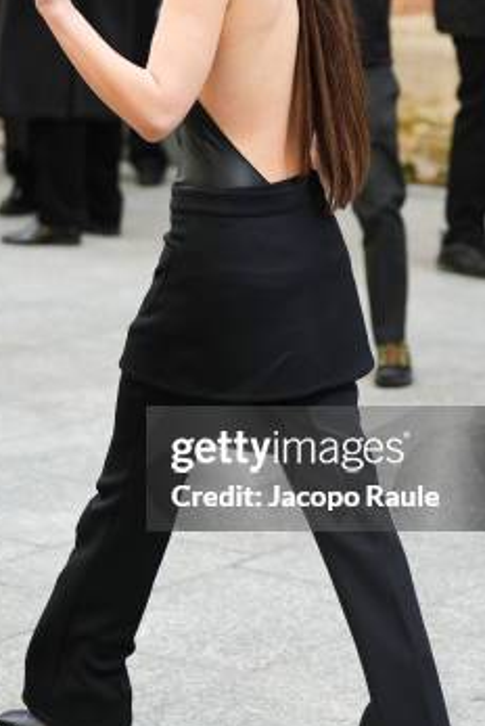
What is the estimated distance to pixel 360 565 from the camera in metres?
4.63

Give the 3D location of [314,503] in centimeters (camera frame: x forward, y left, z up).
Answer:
(466, -12, -24)

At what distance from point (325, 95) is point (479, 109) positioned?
601cm

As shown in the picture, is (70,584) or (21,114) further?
(21,114)

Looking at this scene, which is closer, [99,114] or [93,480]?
[93,480]

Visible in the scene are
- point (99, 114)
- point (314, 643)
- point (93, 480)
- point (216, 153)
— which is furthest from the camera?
point (99, 114)

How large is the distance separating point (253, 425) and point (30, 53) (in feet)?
22.2

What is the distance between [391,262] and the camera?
8.39 m

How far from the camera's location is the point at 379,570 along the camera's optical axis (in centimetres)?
463

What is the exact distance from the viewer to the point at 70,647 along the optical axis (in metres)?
4.92

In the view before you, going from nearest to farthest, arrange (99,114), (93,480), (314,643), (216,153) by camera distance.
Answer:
(216,153) → (314,643) → (93,480) → (99,114)

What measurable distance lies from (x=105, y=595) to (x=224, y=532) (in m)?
1.82

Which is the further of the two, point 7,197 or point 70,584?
point 7,197

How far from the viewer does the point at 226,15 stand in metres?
4.54

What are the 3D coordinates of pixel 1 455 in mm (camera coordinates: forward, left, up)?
(7509, 668, -254)

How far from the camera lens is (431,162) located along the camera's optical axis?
504 inches

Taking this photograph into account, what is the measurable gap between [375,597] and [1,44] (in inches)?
276

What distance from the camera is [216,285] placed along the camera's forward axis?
4.64 meters

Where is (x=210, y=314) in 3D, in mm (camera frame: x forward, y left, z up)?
(4641, 56, 82)

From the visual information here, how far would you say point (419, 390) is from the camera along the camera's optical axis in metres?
8.45

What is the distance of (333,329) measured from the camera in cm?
470

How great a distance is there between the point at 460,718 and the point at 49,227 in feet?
20.4

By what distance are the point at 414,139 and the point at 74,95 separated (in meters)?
2.24
